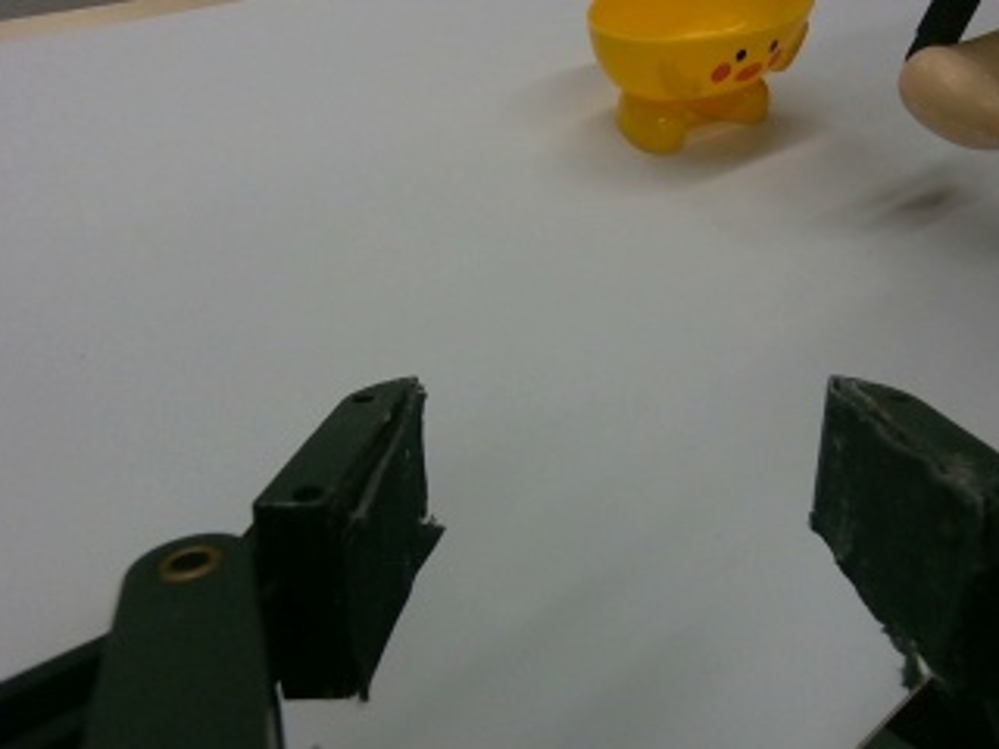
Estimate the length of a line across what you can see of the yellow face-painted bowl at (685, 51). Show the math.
Physical size ≈ 9.7 cm
Edges: (594, 49), (797, 49)
Size in pixels = 797 - 594 = 203 px
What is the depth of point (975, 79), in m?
0.26
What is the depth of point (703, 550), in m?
0.19
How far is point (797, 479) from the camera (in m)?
0.21
